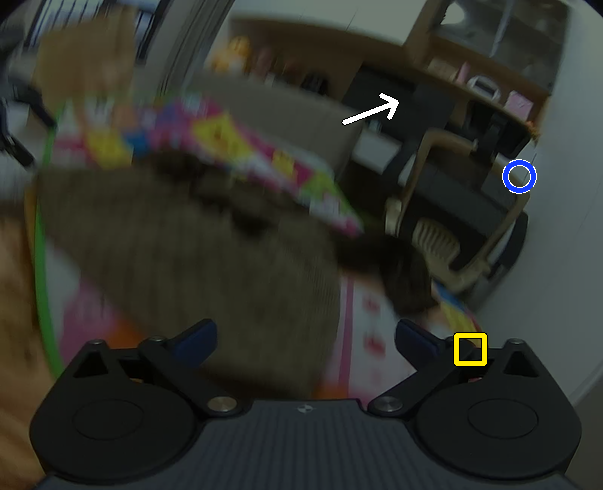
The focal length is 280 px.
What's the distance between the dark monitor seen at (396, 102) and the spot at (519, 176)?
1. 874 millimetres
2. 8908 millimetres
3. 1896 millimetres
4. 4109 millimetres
1
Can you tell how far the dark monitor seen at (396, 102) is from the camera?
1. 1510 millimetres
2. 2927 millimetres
1
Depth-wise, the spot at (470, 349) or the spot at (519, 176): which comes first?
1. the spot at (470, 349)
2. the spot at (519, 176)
1
